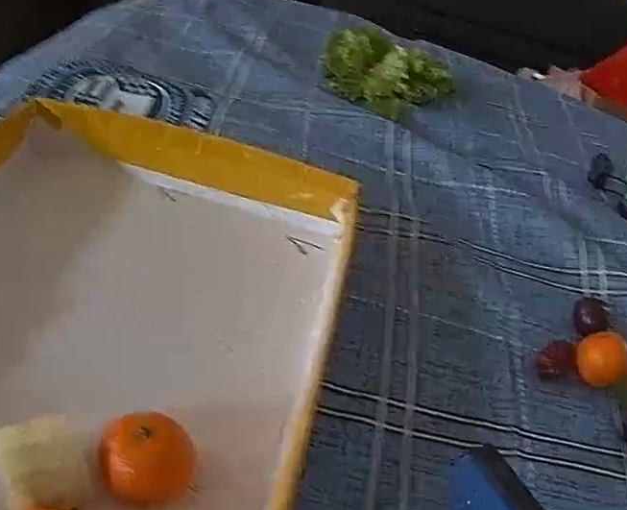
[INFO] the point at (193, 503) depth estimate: 22 cm.
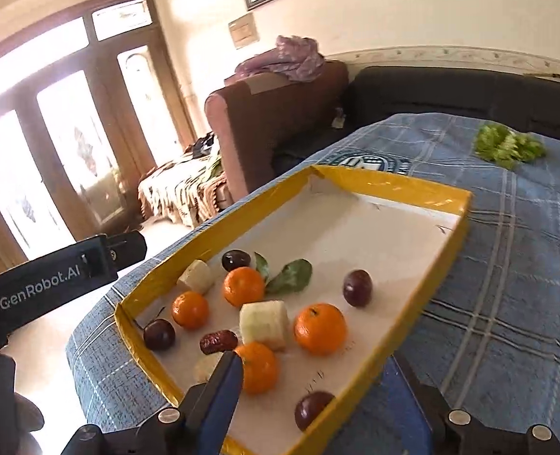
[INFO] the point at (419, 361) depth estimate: 17 cm.
